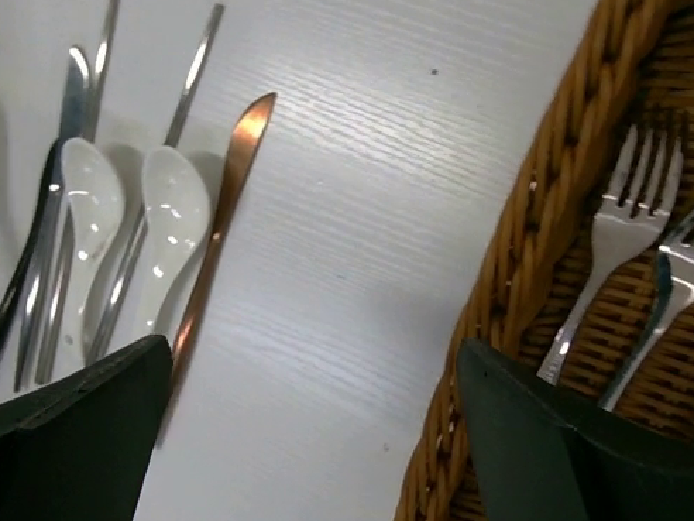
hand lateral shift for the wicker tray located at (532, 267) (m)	0.068 to the right
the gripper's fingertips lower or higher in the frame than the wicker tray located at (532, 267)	lower
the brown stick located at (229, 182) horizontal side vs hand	left
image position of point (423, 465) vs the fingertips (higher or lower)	lower
